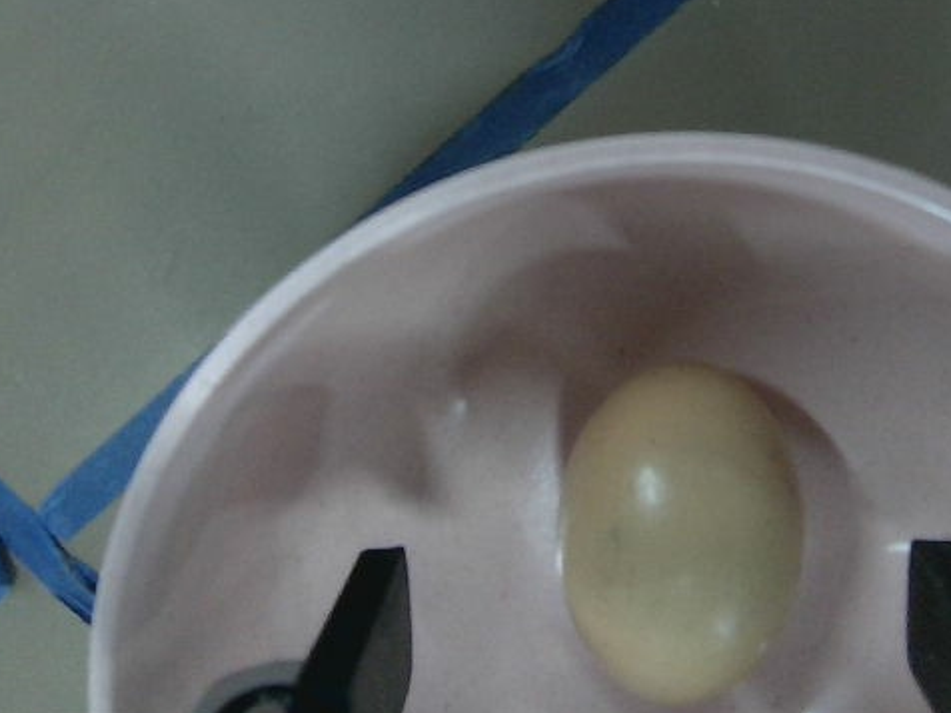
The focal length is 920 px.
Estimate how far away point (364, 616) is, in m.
0.126
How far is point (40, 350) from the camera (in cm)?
17.8
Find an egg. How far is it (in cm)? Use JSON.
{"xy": [680, 484], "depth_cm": 14.6}
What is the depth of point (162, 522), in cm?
11.6
